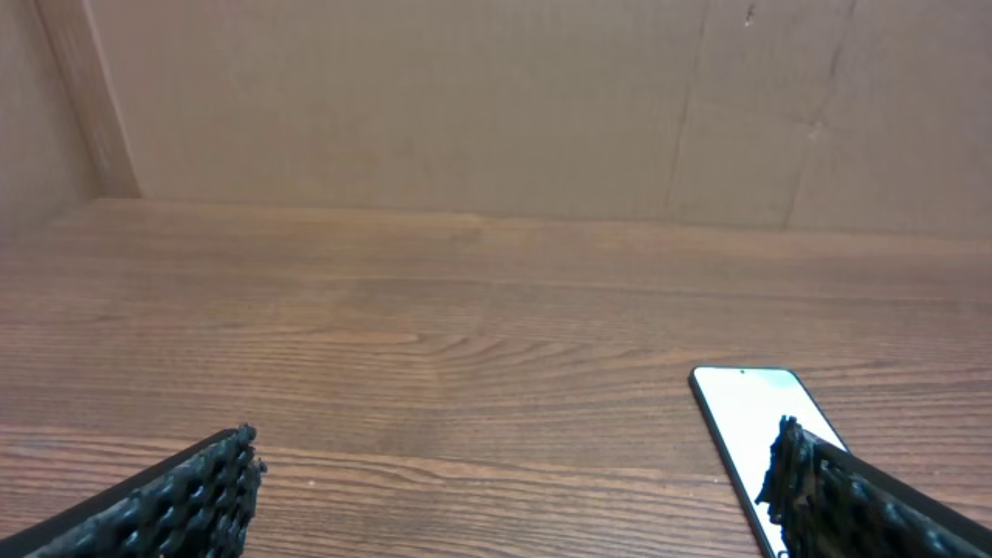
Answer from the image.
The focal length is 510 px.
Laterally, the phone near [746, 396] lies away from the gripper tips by 170 millimeters right.
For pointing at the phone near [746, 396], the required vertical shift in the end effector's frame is down.
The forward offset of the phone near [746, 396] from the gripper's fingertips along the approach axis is 201 millimeters.
